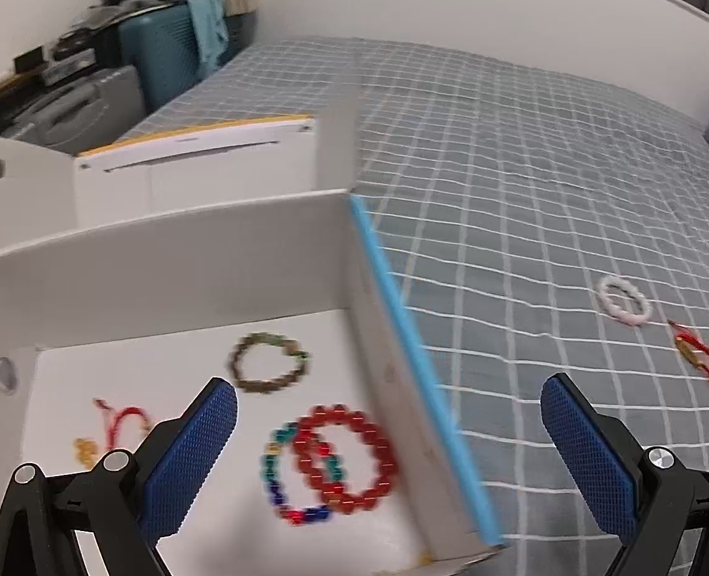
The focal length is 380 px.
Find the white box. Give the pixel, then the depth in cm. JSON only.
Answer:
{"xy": [175, 269], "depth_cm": 26.1}

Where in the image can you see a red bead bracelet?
(344, 460)

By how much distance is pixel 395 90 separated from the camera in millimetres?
789

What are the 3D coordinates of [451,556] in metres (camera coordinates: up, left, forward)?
(-0.141, -0.047, 0.157)

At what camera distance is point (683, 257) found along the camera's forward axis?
401mm

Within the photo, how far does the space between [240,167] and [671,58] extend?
1.26 meters

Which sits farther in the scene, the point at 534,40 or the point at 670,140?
the point at 534,40

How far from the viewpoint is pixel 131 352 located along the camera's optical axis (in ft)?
0.95

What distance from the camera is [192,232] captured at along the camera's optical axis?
0.24 metres

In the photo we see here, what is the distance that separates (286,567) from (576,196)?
0.59 meters

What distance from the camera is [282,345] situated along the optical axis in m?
0.30

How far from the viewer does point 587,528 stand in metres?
0.19

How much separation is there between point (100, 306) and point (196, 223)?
0.407 feet

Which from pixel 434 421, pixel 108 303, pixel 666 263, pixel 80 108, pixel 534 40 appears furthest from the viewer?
pixel 534 40

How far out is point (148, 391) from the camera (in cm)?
26.6

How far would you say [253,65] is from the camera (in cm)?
90.2

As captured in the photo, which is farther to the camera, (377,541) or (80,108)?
(80,108)

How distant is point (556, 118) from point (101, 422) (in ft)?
3.15

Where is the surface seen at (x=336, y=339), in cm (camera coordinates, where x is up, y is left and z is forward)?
(-4.2, 1.5, 30.9)
